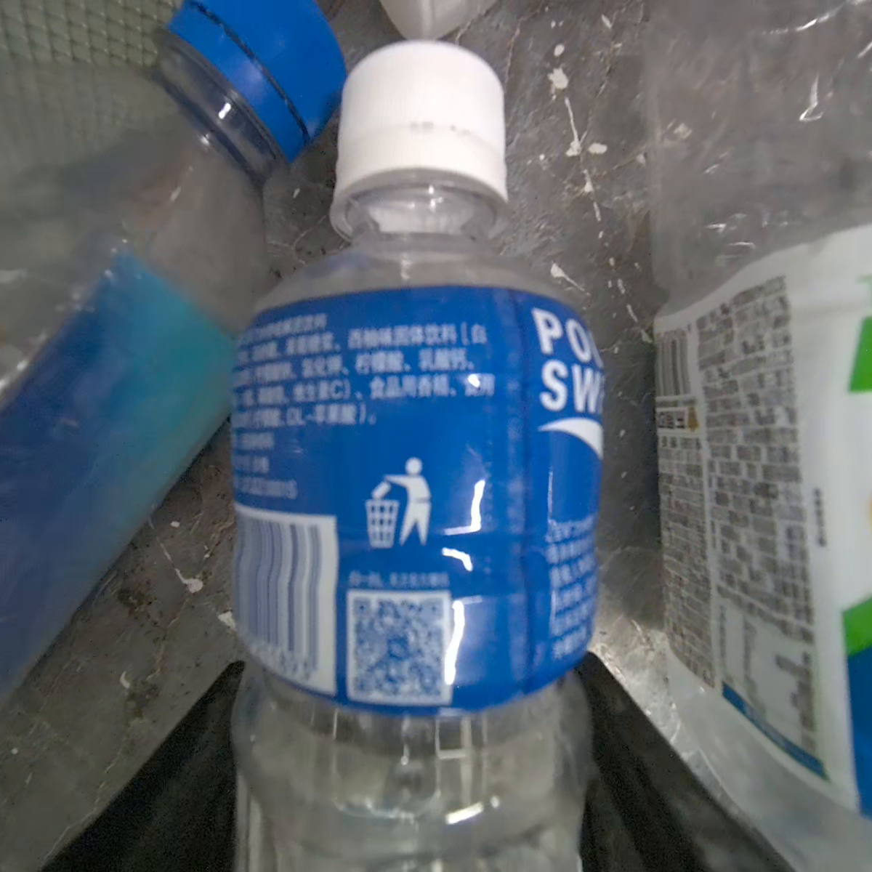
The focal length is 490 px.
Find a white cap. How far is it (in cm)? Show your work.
Location: (424, 95)
Endpoints: (339, 125), (503, 119)
Size in the image = √((503 - 339)² + (125 - 119)²) = 164 px
Actual size ≈ 2.8 cm
Depth = focal length × actual size / size in the image = 490 × 2.8 / 164 = 8.4 cm
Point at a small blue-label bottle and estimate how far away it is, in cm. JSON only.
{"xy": [420, 392], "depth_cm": 5.9}
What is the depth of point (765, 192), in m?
0.12
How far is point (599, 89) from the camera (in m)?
0.13
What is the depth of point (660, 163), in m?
0.12
